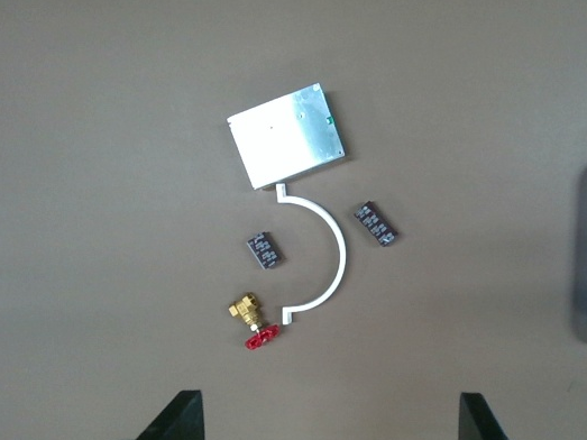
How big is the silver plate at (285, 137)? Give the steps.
Physical size ≈ 13.0 cm
Edge pixels: (240, 155), (332, 119)
Size in pixels = √((332 - 240)² + (155 - 119)²) = 99 px
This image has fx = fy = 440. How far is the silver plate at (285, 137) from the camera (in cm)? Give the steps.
Distance from the camera = focal length · physical size / size in pixels = 440 · 13.0 / 99 = 57.8 cm
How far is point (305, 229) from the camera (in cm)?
62.0
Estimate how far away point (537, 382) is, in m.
0.64
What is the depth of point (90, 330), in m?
0.65
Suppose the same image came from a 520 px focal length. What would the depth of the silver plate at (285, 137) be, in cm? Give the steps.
Distance from the camera = focal length · physical size / size in pixels = 520 · 13.0 / 99 = 68.3 cm
